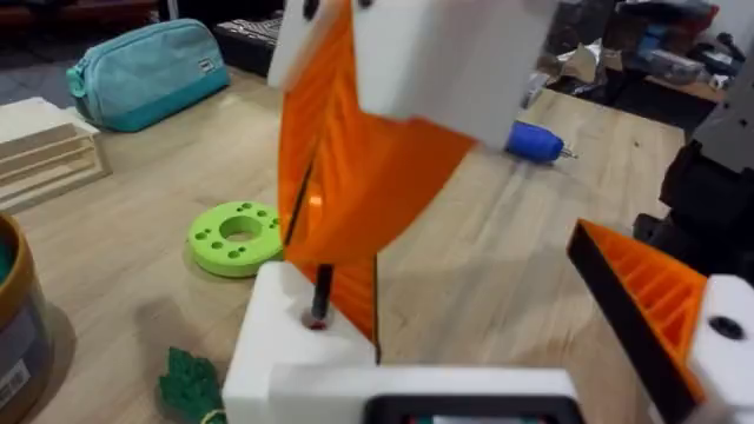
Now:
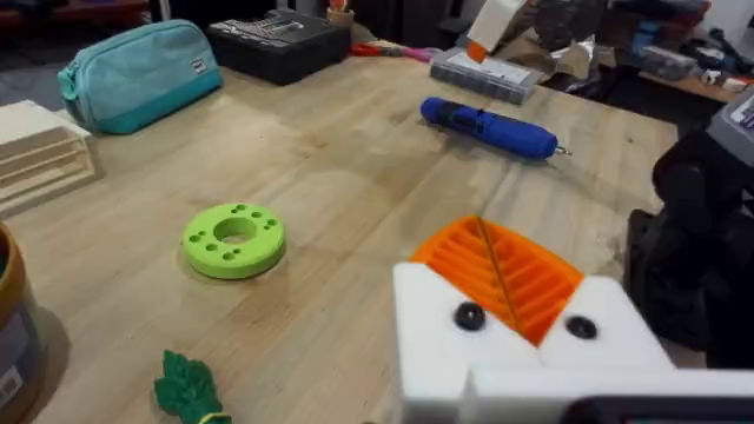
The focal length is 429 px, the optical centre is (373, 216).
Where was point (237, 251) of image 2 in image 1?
[242, 249]
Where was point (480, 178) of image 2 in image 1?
[486, 179]
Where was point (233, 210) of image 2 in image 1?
[239, 208]
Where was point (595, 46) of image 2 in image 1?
[602, 50]
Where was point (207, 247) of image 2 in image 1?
[213, 245]
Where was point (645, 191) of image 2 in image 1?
[649, 195]
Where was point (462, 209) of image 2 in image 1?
[467, 210]
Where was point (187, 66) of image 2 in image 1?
[195, 65]
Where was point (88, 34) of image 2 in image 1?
[96, 33]
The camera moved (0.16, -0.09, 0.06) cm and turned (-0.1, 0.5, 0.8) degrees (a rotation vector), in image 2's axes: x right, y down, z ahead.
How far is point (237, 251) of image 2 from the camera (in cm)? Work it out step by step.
In image 1: (242, 249)
Lens distortion: small
With the camera's turn undone = (242, 249) rotated by (0.1, -0.5, -0.8) degrees = (238, 250)
Disparity in x = 238 - 237 = 1 px, too small to triangulate
Estimated depth: about 37.0 cm
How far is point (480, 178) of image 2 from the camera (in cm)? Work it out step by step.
In image 1: (486, 179)
Lens distortion: small
With the camera's turn undone = (486, 179) rotated by (0.1, -0.5, -0.8) degrees = (481, 177)
Disparity in x = 481 - 480 = 1 px, too small to triangulate
Estimated depth: about 55.8 cm
